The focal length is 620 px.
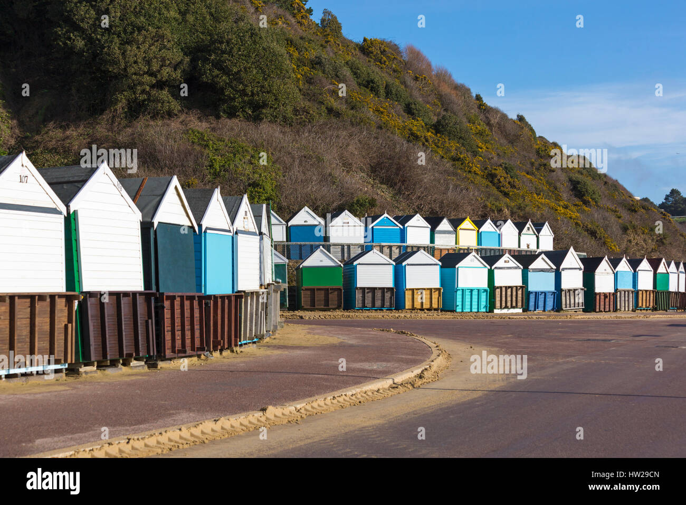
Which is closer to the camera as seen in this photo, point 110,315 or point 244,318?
point 110,315

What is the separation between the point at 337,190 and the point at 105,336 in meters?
45.6

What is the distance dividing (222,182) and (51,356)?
39.2 metres

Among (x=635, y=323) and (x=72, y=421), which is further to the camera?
(x=635, y=323)

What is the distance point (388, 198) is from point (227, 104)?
61.2 ft

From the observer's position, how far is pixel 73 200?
13070mm

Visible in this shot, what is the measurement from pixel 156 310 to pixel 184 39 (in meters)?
54.0

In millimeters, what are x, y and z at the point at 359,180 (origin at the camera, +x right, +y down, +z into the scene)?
(1712, -7418, 63844)

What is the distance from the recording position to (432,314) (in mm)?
38000

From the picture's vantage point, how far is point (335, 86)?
7612cm

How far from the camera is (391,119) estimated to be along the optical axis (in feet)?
259

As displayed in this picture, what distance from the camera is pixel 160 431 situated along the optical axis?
26.1 ft

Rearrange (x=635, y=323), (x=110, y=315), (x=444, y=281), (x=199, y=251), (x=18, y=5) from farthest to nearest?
(x=18, y=5) → (x=444, y=281) → (x=635, y=323) → (x=199, y=251) → (x=110, y=315)

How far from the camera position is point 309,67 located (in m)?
77.2

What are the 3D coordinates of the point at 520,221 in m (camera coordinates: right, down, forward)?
(20.42, -3.62, 71.50)

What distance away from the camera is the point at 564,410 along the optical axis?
32.8ft

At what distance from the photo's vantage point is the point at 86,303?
12922 mm

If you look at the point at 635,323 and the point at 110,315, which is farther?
the point at 635,323

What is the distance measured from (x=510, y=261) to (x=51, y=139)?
39.5m

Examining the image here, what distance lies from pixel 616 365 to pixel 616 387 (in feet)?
13.6

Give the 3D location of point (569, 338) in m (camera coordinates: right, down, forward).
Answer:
(8.74, 3.34, 23.97)

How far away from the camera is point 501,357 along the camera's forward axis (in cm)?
1742

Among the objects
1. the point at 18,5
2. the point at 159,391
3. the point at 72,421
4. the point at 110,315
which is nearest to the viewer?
the point at 72,421
